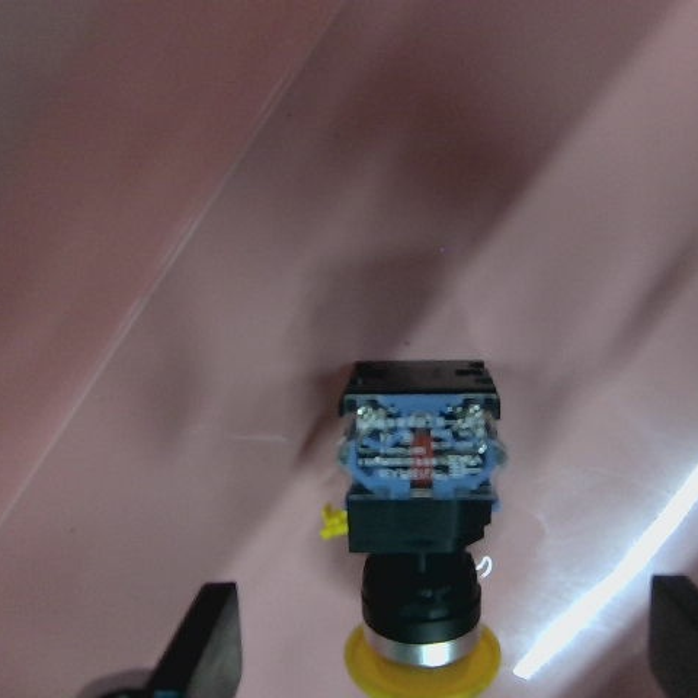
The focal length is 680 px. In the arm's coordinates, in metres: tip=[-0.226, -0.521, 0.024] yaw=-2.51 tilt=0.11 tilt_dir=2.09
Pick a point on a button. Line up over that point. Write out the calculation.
Button: at (418, 493)
Going straight down, the gripper lands at: (439, 594)
Gap right in the picture ≈ -0.005 m
Gap up in the picture ≈ 0.029 m
Picture right, in the arm's axes = (cos(yaw), sin(yaw)) = (cos(-2.51), sin(-2.51)) = (-0.807, -0.590)
Picture up, in the arm's axes = (-sin(yaw), cos(yaw)) = (0.590, -0.807)
Move = gap right · picture right + gap up · picture up = -0.005 · (-0.807, -0.590) + 0.029 · (0.590, -0.807) = (0.021, -0.020) m
Goal = tip + move = (-0.226, -0.521) + (0.021, -0.020) = (-0.205, -0.541) m
Length of the move = √(0.021² + (-0.020)²) = 0.029 m
Lined up to begin with (within 0.02 m)? 0.029 ≥ 0.02, so no
